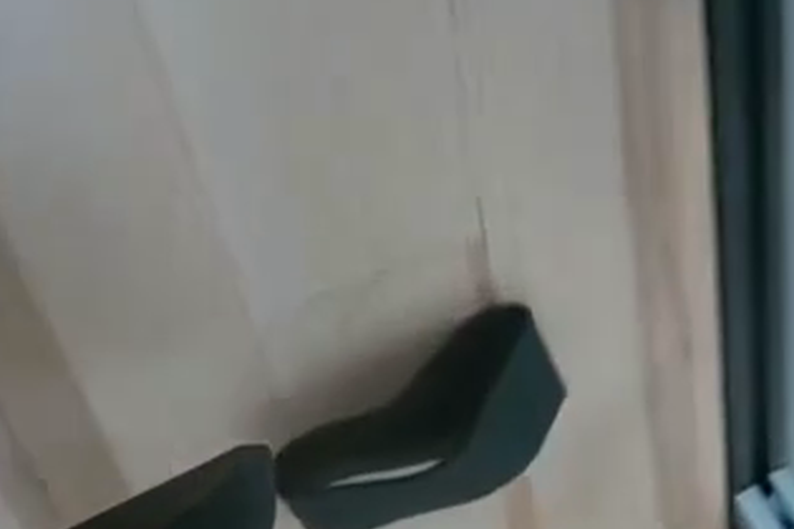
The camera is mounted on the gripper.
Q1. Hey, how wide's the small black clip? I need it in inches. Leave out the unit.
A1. 0.9

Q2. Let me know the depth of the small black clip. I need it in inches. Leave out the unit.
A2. 5.9

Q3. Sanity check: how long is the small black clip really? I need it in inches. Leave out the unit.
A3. 2.2

